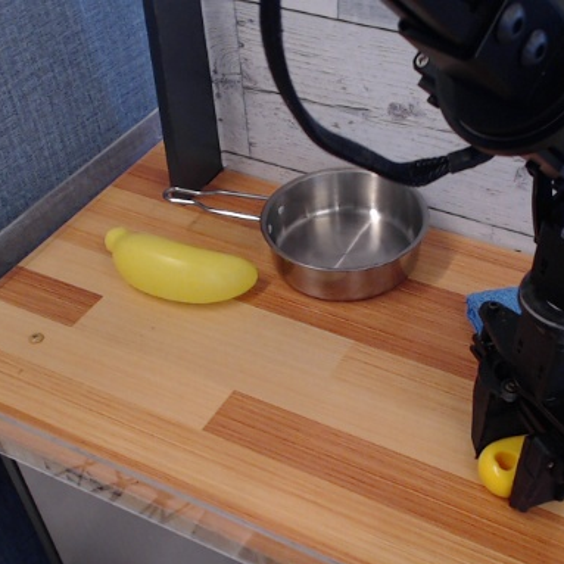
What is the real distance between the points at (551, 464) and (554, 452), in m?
0.005
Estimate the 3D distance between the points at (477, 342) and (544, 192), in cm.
10.9
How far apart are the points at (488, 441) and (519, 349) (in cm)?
7.0
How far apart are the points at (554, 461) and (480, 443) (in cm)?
6.3
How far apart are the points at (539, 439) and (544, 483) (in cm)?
1.9
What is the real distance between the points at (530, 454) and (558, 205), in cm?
10.5
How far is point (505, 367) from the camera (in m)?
0.400
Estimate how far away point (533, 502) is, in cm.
39.0
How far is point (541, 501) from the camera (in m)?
0.405
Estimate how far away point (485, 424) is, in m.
0.417
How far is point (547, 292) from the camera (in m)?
0.341
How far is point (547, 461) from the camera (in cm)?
36.7
